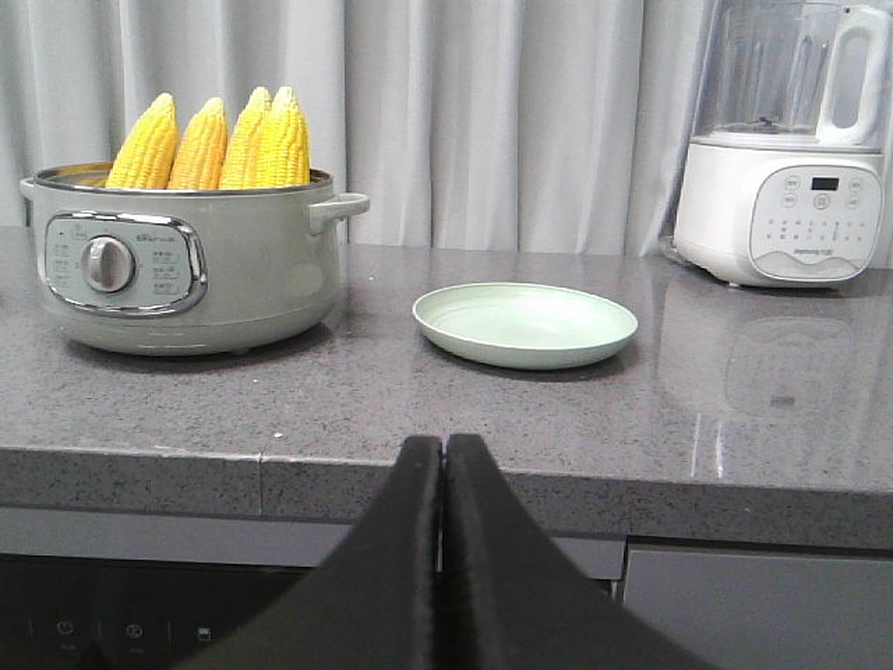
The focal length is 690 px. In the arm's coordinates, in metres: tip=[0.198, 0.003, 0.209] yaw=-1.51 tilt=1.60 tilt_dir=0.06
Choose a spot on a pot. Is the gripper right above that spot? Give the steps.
Pot: pixel (156, 272)
Going straight down, the gripper lands: below the image
Offset right in the image ≈ -0.200 m
Offset up in the image ≈ 0.377 m
Image right, in the arm's axes = (cos(yaw), sin(yaw)) = (cos(-1.51), sin(-1.51)) = (0.061, -0.998)
Image up, in the arm's axes = (-sin(yaw), cos(yaw)) = (0.998, 0.061)
Move = offset right * image right + offset up * image up = -0.200 * (0.061, -0.998) + 0.377 * (0.998, 0.061) = (0.364, 0.223) m
New position = tip + move = (0.198, 0.003) + (0.364, 0.223) = (0.562, 0.226) m
Distance to move = sqrt(0.364^2 + 0.223^2) = 0.427 m
Lined up (within 0.02 m)? 0.427 >= 0.02, so no
